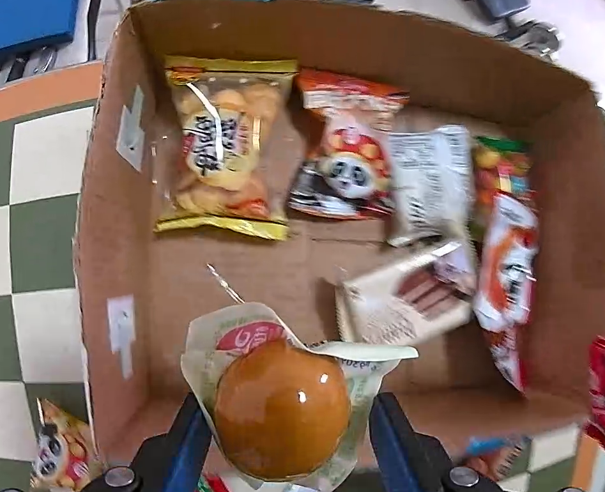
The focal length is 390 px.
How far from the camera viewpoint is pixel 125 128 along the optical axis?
202mm

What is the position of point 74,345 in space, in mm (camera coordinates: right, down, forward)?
(-174, 72, 254)

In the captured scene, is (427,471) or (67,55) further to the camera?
(67,55)

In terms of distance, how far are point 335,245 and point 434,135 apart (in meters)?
0.114

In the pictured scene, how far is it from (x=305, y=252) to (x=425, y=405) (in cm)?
13.8

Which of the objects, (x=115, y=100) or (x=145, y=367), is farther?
(x=145, y=367)

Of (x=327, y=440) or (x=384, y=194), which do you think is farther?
(x=384, y=194)

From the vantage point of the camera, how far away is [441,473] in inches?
2.75

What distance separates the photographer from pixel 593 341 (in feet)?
0.740

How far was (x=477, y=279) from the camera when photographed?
262mm

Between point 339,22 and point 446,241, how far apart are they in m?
0.162

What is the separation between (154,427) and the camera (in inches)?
7.93

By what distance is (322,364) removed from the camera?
10.0 cm

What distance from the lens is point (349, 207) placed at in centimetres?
27.4

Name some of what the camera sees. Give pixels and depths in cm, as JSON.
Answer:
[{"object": "wafer pack", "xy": [404, 296], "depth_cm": 25.0}, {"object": "yellow bag", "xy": [225, 149], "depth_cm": 23.4}, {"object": "panda bag", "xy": [347, 155], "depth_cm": 25.6}, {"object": "round brown bun", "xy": [281, 417], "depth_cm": 8.8}, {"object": "candy bag", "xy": [500, 165], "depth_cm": 27.6}, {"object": "open cardboard box", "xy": [107, 222], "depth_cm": 18.6}]

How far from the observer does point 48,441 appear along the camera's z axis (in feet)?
0.675

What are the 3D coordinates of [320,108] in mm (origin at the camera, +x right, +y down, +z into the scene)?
(13, -94, 254)

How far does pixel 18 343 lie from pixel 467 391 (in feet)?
1.201
